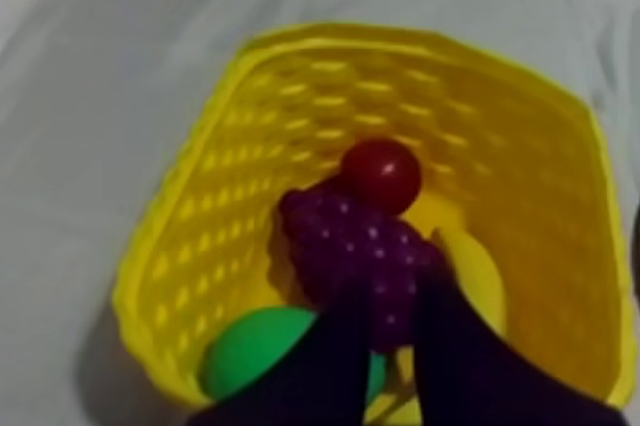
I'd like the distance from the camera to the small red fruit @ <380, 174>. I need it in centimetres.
33.9 cm
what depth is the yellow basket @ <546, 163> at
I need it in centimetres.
32.1 cm
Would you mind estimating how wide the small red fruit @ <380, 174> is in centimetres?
4.7 cm
